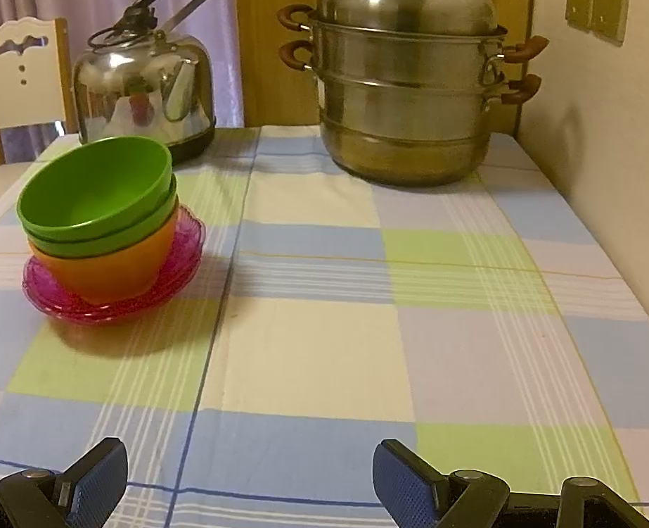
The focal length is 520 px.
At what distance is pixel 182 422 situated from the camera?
1.244 ft

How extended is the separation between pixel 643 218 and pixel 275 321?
0.441 m

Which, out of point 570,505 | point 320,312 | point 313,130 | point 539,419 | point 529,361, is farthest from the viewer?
point 313,130

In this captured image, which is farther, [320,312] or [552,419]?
[320,312]

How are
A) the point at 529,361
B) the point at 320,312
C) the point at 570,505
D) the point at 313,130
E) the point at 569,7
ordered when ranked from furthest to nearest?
1. the point at 313,130
2. the point at 569,7
3. the point at 320,312
4. the point at 529,361
5. the point at 570,505

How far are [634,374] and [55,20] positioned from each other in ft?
5.942

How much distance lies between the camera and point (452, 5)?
0.597 metres

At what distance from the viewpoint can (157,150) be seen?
0.466m

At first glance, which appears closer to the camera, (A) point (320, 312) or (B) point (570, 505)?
(B) point (570, 505)

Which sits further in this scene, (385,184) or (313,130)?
(313,130)

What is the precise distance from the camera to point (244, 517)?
0.313 meters

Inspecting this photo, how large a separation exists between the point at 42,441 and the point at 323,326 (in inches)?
10.41

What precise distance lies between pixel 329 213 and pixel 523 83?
36.4 cm

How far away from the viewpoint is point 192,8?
0.691 meters

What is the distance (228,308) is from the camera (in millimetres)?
497

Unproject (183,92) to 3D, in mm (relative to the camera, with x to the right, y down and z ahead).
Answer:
(-189, -243, 691)

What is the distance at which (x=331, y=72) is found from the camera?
68.4 cm

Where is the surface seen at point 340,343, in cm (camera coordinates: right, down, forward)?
(1.5, 6.9, 45.9)

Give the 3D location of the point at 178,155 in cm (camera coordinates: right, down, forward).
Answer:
(-21.8, -16.8, 77.1)

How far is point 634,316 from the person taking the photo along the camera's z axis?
0.503 m

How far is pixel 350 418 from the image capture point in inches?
15.33

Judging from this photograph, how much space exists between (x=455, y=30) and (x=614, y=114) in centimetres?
22.9

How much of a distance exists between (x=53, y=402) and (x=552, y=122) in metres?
0.794
